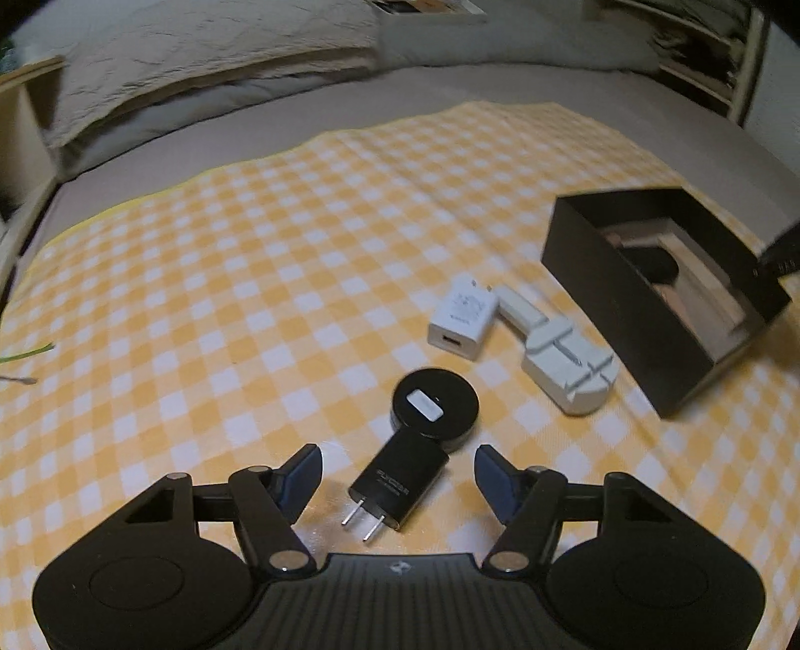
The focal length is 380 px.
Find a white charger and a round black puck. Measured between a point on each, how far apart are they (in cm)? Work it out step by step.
White charger: at (462, 319), depth ≈ 23.1 cm
Round black puck: at (434, 402), depth ≈ 19.4 cm
Offset across the image ≈ 5.2 cm
Depth offset = 23.1 - 19.4 = 3.7 cm
Distance = √(offset across the image² + depth offset²) = √(5.2² + 3.7²) = 6.4 cm
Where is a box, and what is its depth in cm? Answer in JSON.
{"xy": [670, 353], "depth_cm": 19.8}
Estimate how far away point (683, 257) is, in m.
0.294
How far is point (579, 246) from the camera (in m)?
0.253
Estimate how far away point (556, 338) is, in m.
0.221
